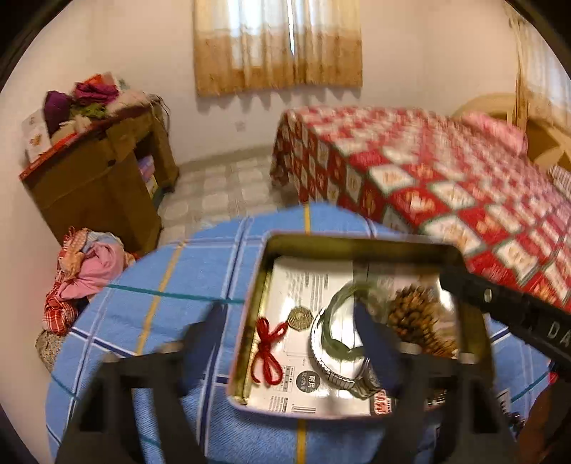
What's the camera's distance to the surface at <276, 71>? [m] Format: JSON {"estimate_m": 1.395}
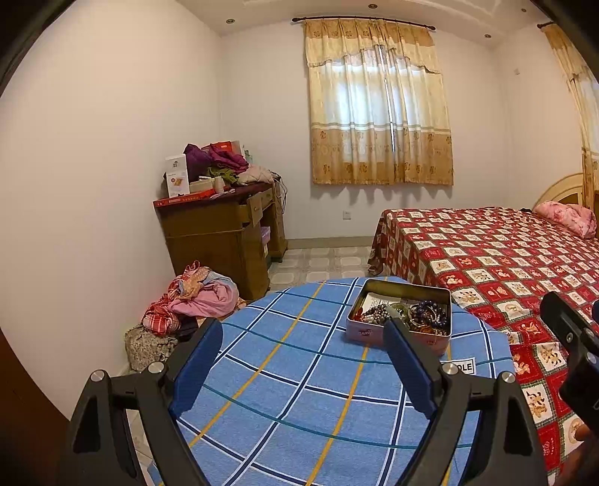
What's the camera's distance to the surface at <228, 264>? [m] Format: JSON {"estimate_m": 1.358}
